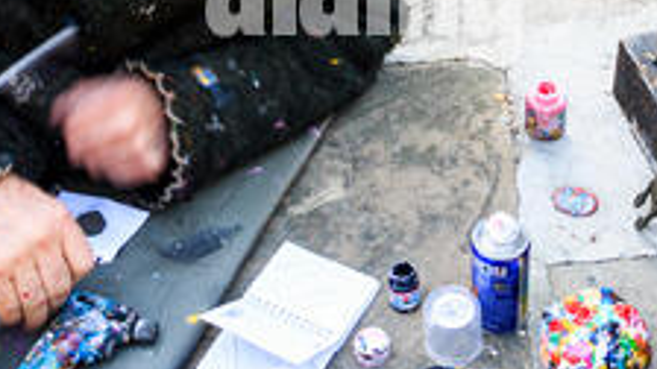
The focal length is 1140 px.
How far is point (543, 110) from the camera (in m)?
2.705
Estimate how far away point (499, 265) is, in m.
2.207
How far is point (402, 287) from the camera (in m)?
2.340
